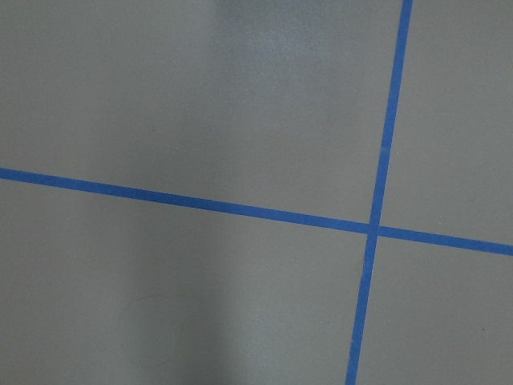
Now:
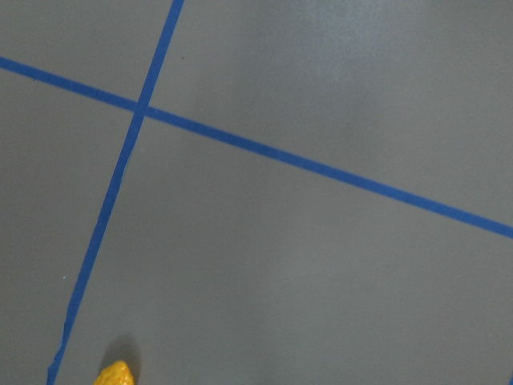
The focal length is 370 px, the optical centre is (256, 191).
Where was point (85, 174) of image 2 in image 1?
out of view
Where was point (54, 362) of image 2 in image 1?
out of view
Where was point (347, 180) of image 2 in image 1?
[165, 199]
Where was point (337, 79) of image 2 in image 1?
[138, 107]
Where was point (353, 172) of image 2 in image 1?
[169, 191]
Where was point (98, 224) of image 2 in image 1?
out of view
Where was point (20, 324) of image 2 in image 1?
out of view
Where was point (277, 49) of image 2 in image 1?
[77, 88]
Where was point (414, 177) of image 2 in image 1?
[227, 185]
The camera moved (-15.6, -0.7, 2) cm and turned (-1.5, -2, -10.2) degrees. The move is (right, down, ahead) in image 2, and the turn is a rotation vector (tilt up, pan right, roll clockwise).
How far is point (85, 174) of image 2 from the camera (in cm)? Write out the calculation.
Same point in image 1: out of view, so can't triangulate
Estimated depth ~ 33.9 cm
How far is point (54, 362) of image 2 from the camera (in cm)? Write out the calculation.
Same point in image 1: out of view, so can't triangulate
Estimated depth ~ 34.2 cm
